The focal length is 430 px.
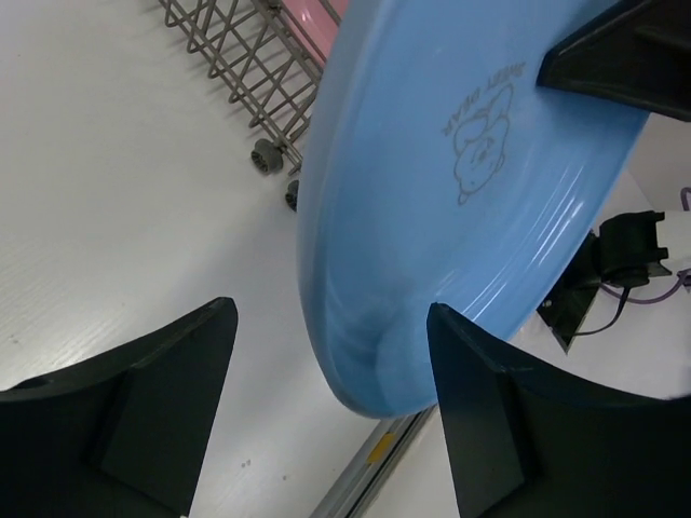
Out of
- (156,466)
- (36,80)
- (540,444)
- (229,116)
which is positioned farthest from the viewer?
(229,116)

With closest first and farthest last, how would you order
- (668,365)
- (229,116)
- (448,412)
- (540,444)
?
(540,444), (448,412), (229,116), (668,365)

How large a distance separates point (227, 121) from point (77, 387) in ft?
1.323

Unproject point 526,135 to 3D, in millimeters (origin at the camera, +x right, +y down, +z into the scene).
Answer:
(75, -53, 176)

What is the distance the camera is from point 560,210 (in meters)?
0.210

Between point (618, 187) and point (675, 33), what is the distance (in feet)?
2.262

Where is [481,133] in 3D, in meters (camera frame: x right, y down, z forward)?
(0.050, -0.048, 0.155)

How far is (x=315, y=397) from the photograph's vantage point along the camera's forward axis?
42.4 centimetres

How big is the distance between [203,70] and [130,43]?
0.224ft

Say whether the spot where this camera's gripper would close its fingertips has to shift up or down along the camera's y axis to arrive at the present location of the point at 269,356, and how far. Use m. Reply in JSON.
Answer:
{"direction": "down", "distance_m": 0.074}

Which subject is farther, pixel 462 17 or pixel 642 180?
pixel 642 180

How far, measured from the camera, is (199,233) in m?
0.398

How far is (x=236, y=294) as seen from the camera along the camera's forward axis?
15.94 inches

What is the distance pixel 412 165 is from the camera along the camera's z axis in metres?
0.139

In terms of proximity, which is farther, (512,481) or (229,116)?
(229,116)

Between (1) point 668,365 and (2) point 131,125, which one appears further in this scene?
(1) point 668,365

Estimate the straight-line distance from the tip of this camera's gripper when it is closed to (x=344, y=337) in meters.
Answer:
0.014

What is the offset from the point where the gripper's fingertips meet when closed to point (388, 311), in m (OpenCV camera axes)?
(0.023, 0.002, 0.015)

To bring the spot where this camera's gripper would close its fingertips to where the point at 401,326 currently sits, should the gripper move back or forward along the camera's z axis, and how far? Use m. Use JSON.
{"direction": "forward", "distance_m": 0.025}

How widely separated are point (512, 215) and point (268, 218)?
283mm

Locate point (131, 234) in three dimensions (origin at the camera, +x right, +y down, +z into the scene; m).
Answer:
(-0.188, -0.025, 0.371)

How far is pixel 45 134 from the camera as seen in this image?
353mm

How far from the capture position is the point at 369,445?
44.2 centimetres

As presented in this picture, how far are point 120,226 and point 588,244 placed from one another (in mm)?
574

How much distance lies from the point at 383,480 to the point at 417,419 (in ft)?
0.245

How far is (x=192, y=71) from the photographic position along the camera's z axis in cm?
42.1

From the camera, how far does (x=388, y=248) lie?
0.494ft
